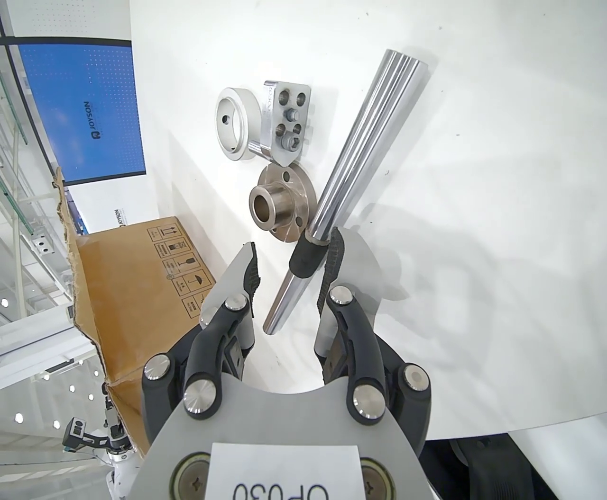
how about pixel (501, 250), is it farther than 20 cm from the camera No.
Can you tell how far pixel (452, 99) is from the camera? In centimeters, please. The depth is 7.1 cm.
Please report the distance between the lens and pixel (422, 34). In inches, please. About 2.8 in.
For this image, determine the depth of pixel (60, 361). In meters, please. That's 3.184 m.
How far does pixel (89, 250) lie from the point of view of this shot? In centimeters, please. Depth: 32.5 cm.
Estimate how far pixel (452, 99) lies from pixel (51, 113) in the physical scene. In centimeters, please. It's about 328.3 cm.
